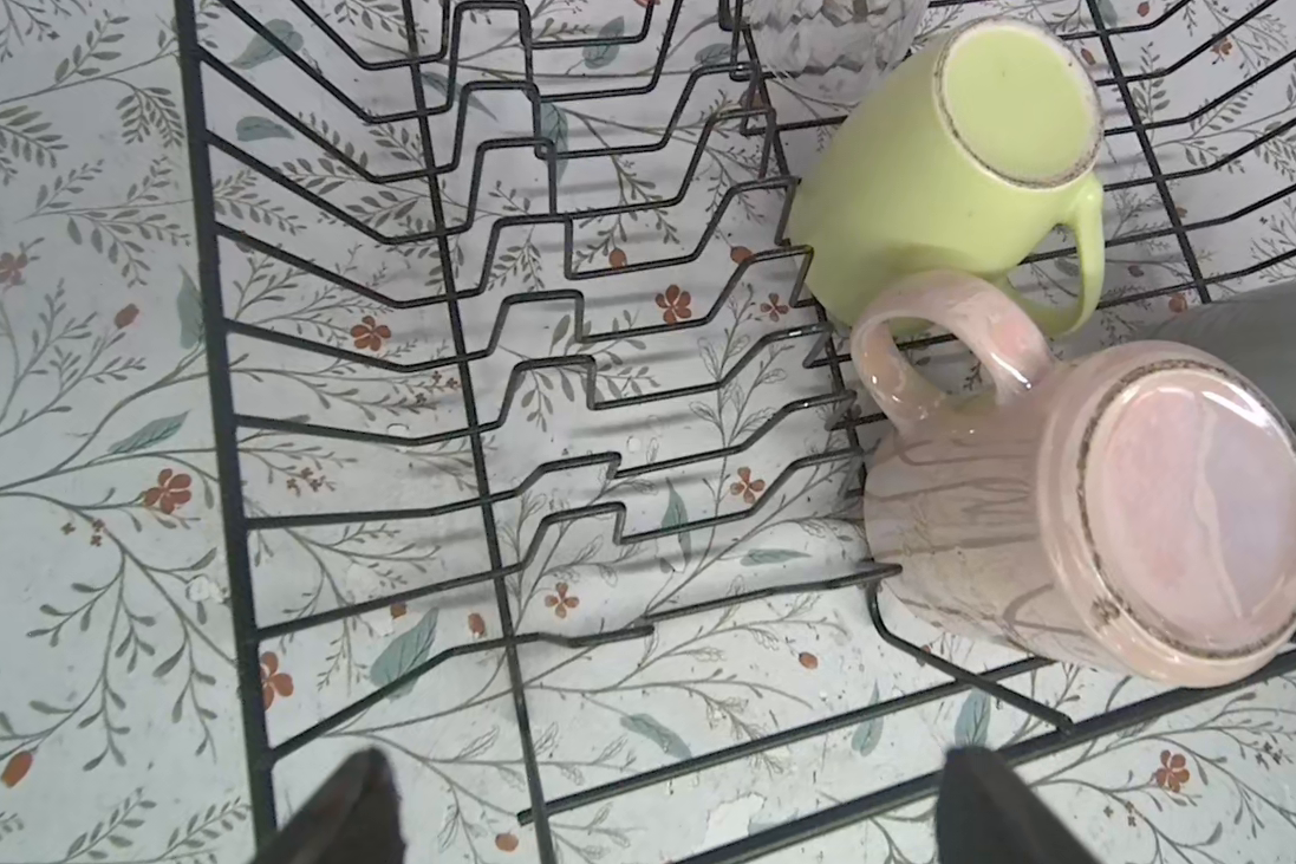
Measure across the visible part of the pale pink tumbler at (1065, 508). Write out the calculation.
True span: about 8.5 cm
Opposite edges: (1021, 647), (1119, 345)
Apparent span = sqrt((1119 - 1021)^2 + (647 - 345)^2) = 318 px
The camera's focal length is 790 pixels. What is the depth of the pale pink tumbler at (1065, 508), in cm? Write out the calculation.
Distance = focal length * true span / apparent span = 790 * 8.5 / 318 = 21.1 cm
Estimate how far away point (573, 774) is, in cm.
29.8
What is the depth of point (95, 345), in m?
0.310
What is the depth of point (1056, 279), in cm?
38.7
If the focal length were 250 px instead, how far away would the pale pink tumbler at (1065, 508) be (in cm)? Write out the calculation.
Distance = focal length * true span / apparent span = 250 * 8.5 / 318 = 6.7 cm
